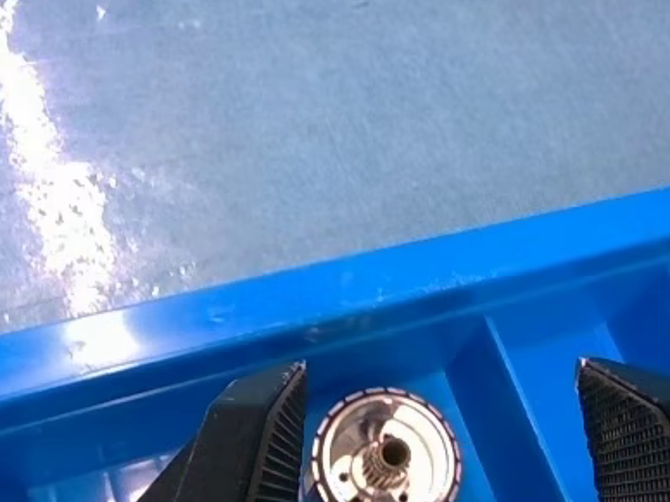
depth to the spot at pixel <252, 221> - 0.214 meters
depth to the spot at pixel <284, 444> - 0.083 meters
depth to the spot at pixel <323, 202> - 0.222 meters
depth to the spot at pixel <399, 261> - 0.142 meters
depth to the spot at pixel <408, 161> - 0.237 meters
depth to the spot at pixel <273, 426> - 0.080 meters
